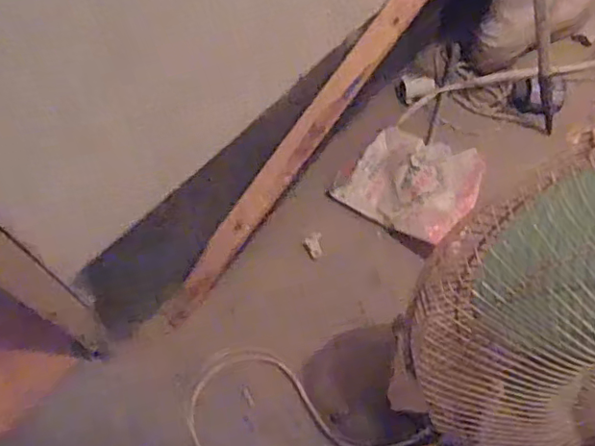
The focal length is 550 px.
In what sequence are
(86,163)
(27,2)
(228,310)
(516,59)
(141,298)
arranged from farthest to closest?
(516,59), (228,310), (141,298), (86,163), (27,2)

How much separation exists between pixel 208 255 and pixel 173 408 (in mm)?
232

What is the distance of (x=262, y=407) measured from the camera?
2.440ft

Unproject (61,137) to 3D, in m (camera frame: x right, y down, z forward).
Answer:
(-0.227, -0.082, 0.533)

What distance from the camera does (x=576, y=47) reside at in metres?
1.016

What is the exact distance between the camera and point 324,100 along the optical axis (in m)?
0.793

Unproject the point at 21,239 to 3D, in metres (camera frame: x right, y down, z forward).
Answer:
(-0.264, 0.016, 0.528)

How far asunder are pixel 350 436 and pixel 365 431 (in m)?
0.022

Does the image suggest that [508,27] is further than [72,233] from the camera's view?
Yes

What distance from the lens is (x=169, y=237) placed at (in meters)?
0.736

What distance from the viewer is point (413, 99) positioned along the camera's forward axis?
957 mm

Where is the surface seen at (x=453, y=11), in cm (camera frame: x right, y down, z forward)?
(27.5, -37.5, 97.8)

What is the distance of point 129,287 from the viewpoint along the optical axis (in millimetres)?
723

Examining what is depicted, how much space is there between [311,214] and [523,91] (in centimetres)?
42.1

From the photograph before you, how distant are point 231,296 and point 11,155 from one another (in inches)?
17.17

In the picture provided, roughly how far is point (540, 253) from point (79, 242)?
0.465 meters

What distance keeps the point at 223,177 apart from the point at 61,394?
14.64 inches

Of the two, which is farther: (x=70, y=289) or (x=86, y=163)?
(x=70, y=289)

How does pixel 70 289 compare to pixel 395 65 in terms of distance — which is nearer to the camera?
pixel 70 289

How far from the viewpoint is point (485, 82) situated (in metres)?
0.967

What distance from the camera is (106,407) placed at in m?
0.772

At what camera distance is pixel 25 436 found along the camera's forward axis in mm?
732

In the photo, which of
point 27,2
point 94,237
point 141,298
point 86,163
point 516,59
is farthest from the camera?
point 516,59
